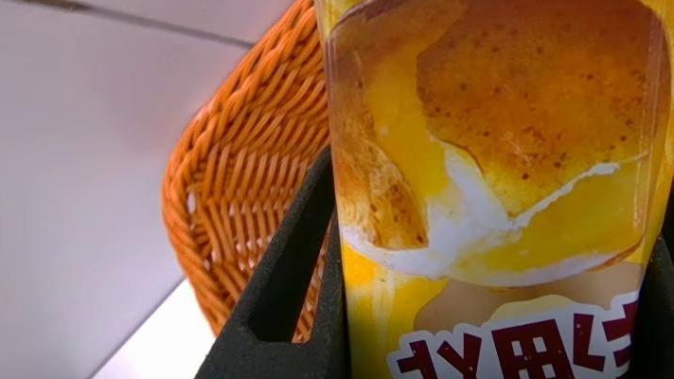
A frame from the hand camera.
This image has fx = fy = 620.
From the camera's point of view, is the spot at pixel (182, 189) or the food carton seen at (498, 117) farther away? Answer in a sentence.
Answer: In terms of distance to the camera, between the food carton seen at (498, 117) and the spot at pixel (182, 189) the larger belongs to the spot at pixel (182, 189).
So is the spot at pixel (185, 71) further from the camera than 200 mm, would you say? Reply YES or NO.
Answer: YES
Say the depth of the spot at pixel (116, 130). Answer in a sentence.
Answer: The spot at pixel (116, 130) lies at roughly 257 mm from the camera.
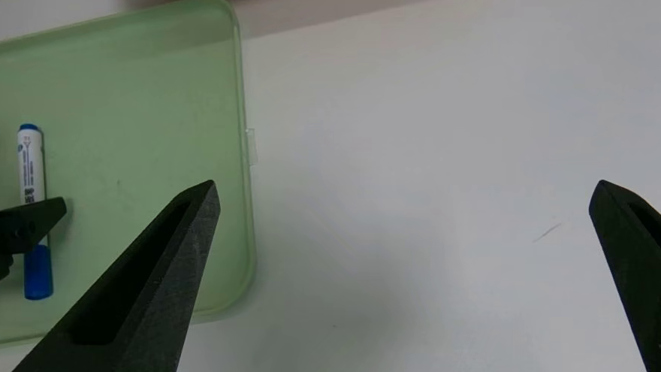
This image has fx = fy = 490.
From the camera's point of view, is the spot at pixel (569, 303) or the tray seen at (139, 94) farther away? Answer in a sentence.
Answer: In terms of distance to the camera, between the tray seen at (139, 94) and the spot at pixel (569, 303) the larger belongs to the tray seen at (139, 94).
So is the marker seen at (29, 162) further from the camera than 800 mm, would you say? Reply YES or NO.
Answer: NO
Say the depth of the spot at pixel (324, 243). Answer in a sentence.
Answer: The spot at pixel (324, 243) lies at roughly 342 mm from the camera.
